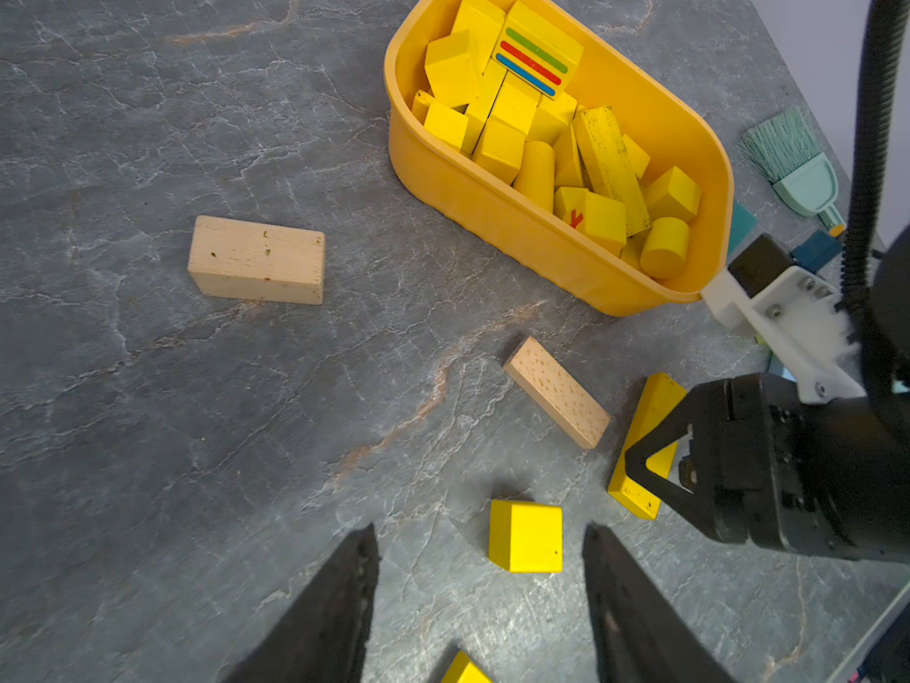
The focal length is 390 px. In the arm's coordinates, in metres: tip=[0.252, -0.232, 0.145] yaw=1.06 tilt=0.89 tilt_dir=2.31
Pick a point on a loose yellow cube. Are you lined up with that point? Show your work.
Loose yellow cube: at (525, 537)
Spot straight below the gripper: (385, 517)
Offset right in the image ~ 0.067 m
Offset up in the image ~ -0.008 m
Image right, in the arm's axes = (cos(yaw), sin(yaw)) = (cos(1.06), sin(1.06)) = (0.489, 0.872)
Image up, in the arm's axes = (-sin(yaw), cos(yaw)) = (-0.872, 0.489)
Move = offset right * image right + offset up * image up = 0.067 * (0.489, 0.872) + (-0.008) * (-0.872, 0.489) = (0.040, 0.055) m
Target = tip + move = (0.252, -0.232) + (0.040, 0.055) = (0.292, -0.177) m
Distance to move = sqrt(0.040**2 + 0.055**2) = 0.068 m
Lined up (within 0.02 m)? 0.068 >= 0.02, so no
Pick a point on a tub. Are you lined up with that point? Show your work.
Tub: at (513, 230)
Spot straight below the gripper: (385, 517)
Offset right in the image ~ 0.061 m
Offset up in the image ~ 0.153 m
Image right, in the arm's axes = (cos(yaw), sin(yaw)) = (cos(1.06), sin(1.06)) = (0.489, 0.872)
Image up, in the arm's axes = (-sin(yaw), cos(yaw)) = (-0.872, 0.489)
Move = offset right * image right + offset up * image up = 0.061 * (0.489, 0.872) + 0.153 * (-0.872, 0.489) = (-0.104, 0.128) m
Target = tip + move = (0.252, -0.232) + (-0.104, 0.128) = (0.148, -0.104) m
Distance to move = sqrt((-0.104)**2 + 0.128**2) = 0.165 m
Lined up (within 0.02 m)? 0.165 >= 0.02, so no
